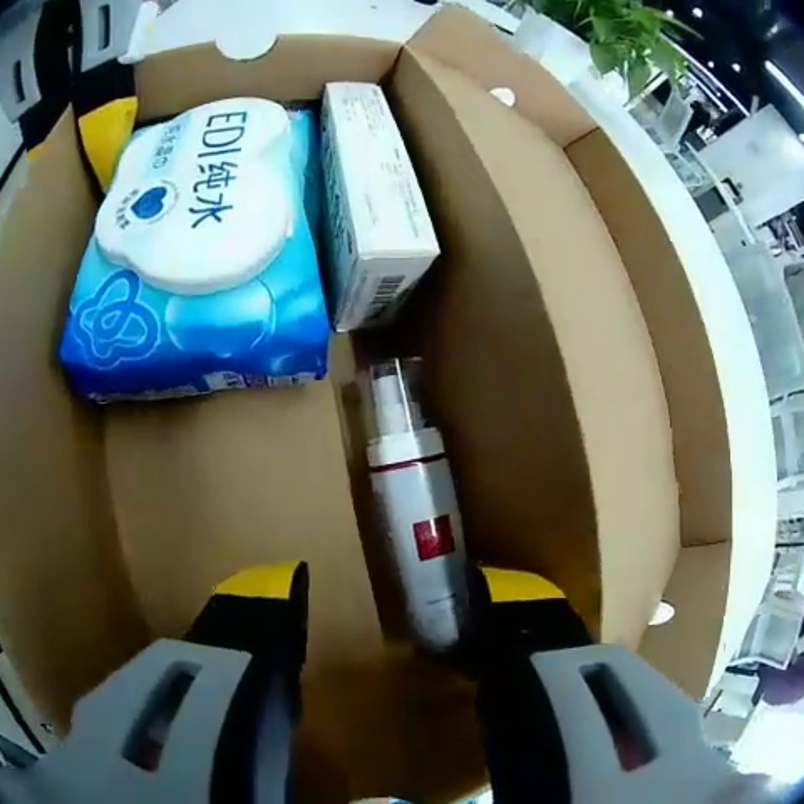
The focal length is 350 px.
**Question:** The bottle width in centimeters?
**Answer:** About 3 cm.

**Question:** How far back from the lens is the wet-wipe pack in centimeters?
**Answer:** About 9 cm.

